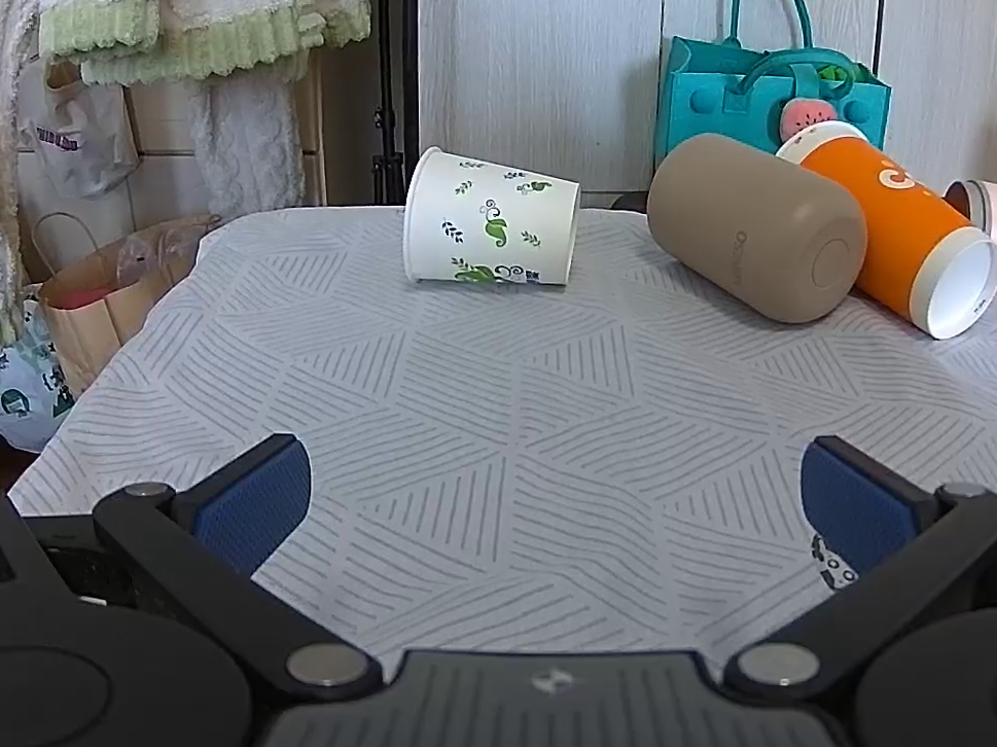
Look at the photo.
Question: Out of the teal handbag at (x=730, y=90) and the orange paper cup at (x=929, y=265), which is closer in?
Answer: The orange paper cup.

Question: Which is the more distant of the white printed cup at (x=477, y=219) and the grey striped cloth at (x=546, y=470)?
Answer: The white printed cup.

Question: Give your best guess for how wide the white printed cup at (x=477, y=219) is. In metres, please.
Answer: 0.082 metres.

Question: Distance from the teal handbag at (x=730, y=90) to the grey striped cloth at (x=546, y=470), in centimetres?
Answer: 71.2 centimetres.

